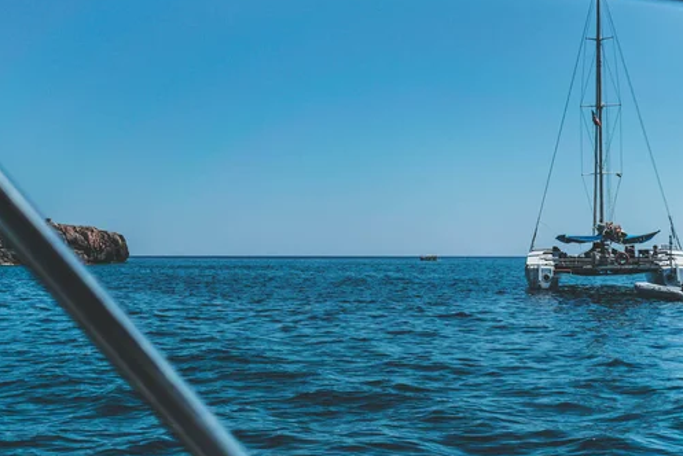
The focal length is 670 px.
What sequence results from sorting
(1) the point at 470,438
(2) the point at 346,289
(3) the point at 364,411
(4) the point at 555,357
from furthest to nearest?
(2) the point at 346,289
(4) the point at 555,357
(3) the point at 364,411
(1) the point at 470,438

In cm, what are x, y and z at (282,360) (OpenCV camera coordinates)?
(-127, 285, 1452)

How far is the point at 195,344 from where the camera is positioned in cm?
1776

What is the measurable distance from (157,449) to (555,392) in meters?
6.45

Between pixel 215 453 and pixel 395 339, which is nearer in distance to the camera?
pixel 215 453

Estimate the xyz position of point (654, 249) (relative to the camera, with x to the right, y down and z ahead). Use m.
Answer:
(17.27, 1.17, 36.96)

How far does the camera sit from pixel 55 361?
14838 mm

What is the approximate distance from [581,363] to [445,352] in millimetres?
3098

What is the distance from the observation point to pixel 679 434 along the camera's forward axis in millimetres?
8489

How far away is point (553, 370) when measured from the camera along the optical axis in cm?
1328

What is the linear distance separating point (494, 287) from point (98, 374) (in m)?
42.0

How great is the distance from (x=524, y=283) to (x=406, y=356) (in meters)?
46.2

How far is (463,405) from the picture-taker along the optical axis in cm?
993

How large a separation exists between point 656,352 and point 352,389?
29.6ft

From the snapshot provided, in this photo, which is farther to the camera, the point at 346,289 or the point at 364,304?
the point at 346,289

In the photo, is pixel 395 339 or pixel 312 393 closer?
pixel 312 393

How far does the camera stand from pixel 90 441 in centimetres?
829

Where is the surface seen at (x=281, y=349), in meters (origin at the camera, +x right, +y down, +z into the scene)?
(-1.48, 2.97, 16.50)

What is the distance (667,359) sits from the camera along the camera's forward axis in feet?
50.1

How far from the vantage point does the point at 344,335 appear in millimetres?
19386

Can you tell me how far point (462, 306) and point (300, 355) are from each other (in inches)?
710

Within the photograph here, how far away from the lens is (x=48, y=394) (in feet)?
37.0

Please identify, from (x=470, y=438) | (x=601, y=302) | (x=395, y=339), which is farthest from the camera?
(x=601, y=302)
